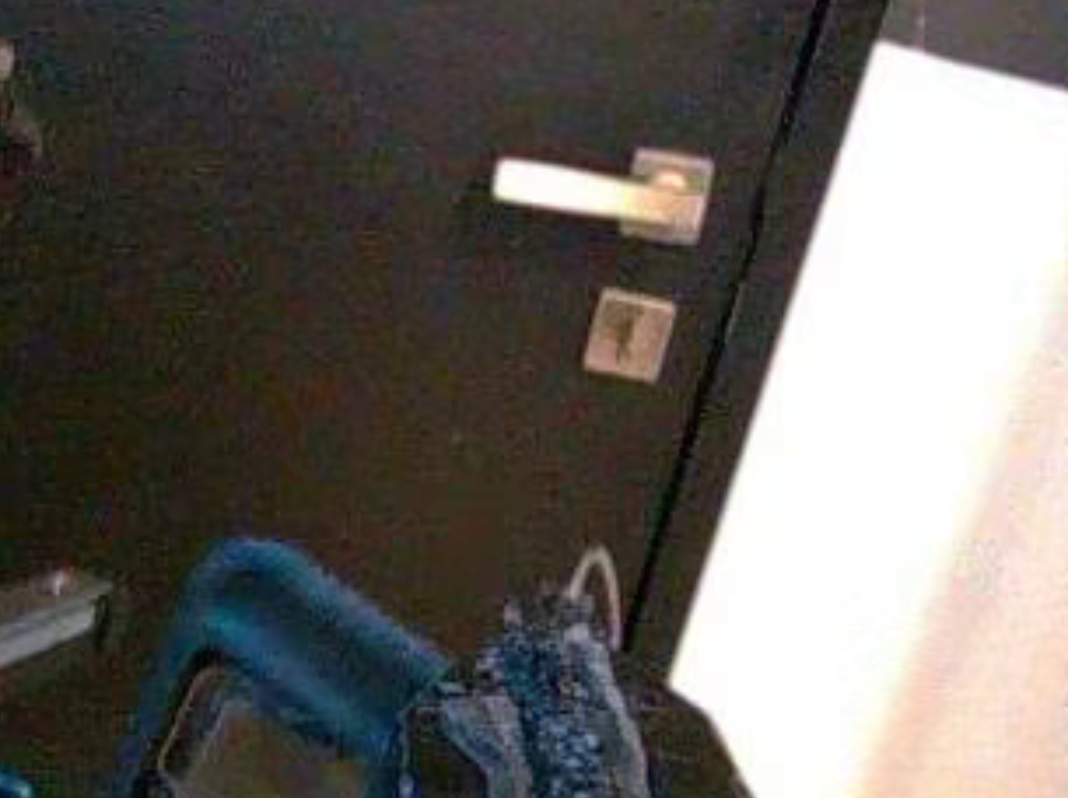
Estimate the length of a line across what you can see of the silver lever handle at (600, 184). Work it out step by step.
True size ≈ 12.7 cm
Opposite edges: (500, 164), (706, 205)
Apparent size = √((706 - 500)² + (205 - 164)²) = 210 px
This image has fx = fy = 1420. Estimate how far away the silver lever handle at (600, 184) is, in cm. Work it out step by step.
Distance = focal length × true size / apparent size = 1420 × 12.7 / 210 = 85.9 cm
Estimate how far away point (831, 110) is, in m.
0.85
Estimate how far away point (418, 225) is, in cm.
85.5
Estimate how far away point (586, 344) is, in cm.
88.1
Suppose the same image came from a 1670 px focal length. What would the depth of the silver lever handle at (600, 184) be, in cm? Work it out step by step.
Distance = focal length × true size / apparent size = 1670 × 12.7 / 210 = 101.0 cm
